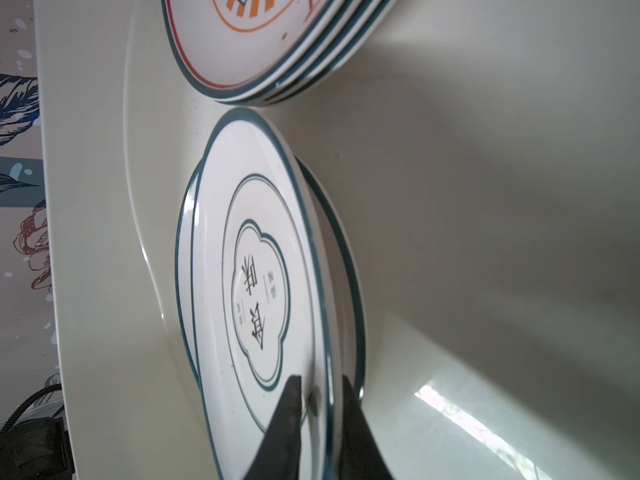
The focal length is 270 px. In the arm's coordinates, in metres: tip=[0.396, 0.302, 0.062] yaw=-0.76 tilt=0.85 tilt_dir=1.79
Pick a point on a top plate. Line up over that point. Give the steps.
Top plate: at (238, 35)
Going straight down, the gripper lands at: (371, 350)
Offset right in the image ~ -0.058 m
Offset up in the image ~ 0.141 m
Image right, in the arm's axes = (cos(yaw), sin(yaw)) = (cos(-0.76), sin(-0.76)) = (0.725, -0.689)
Image up, in the arm's axes = (-sin(yaw), cos(yaw)) = (0.689, 0.725)
Move = offset right * image right + offset up * image up = -0.058 * (0.725, -0.689) + 0.141 * (0.689, 0.725) = (0.055, 0.142) m
New position = tip + move = (0.396, 0.302) + (0.055, 0.142) = (0.451, 0.444) m
Distance to move = sqrt(0.055**2 + 0.142**2) = 0.152 m
Lined up to begin with (within 0.02 m)? 0.152 >= 0.02, so no
